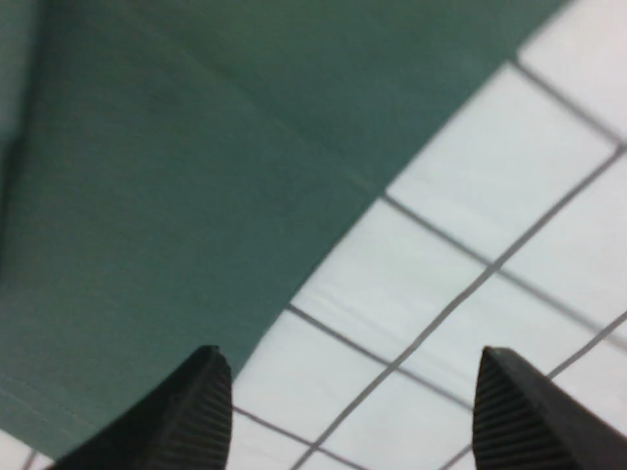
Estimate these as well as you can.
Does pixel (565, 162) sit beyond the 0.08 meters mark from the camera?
Yes.
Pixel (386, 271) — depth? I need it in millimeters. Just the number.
166
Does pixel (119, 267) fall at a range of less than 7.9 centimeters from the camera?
No.
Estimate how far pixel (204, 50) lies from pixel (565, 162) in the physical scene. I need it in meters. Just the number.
0.093
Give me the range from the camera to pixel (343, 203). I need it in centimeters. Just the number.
15.7
